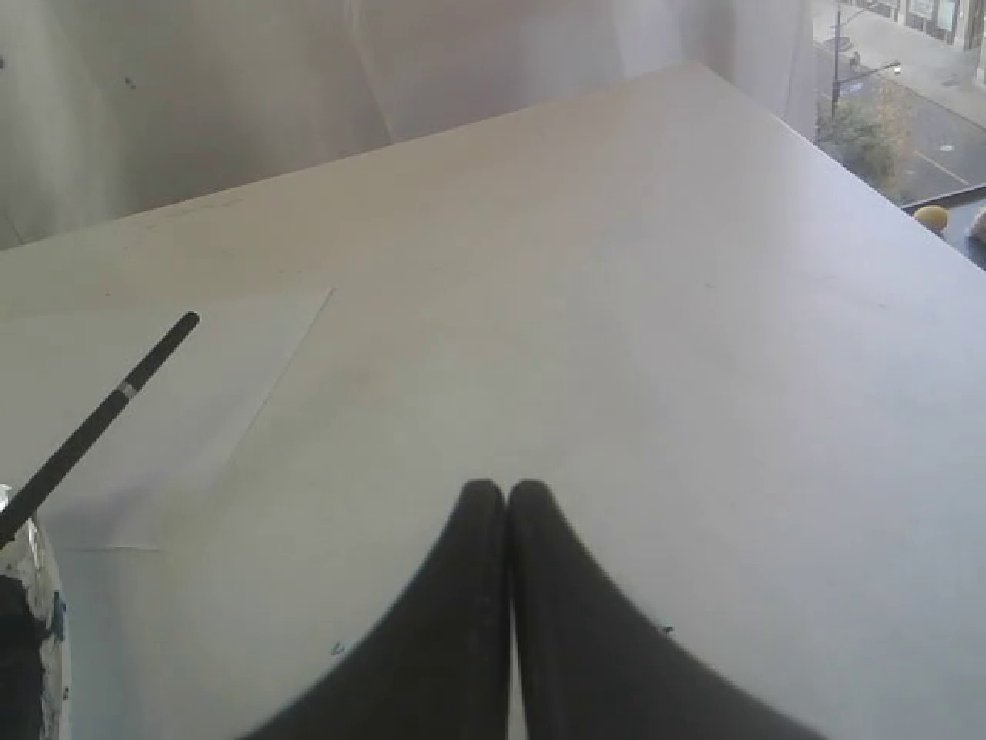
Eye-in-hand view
How far are the fingers' ends from the paper at pixel 202,372?
1) 3.7 cm
2) 38.9 cm
3) 17.8 cm
4) 8.1 cm
2

How far are you from the brush at pixel 100,413? Measure from the fingertips.
1) 16.2 cm
2) 32.1 cm
2

